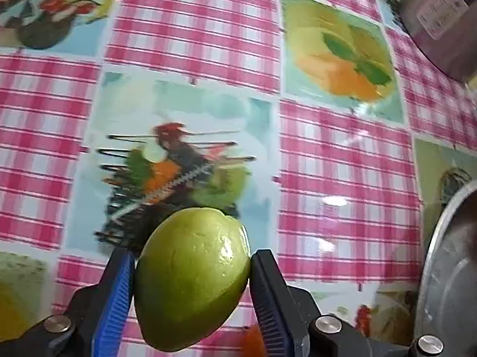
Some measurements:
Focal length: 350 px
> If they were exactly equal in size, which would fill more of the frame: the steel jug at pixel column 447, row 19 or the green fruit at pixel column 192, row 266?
The green fruit
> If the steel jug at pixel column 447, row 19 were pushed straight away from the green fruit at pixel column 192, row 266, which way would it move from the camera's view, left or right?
Right
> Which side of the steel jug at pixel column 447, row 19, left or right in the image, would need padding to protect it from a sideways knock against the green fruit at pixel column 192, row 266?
Left
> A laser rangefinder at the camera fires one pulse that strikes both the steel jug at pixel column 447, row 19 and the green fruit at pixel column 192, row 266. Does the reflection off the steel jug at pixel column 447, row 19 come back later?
Yes
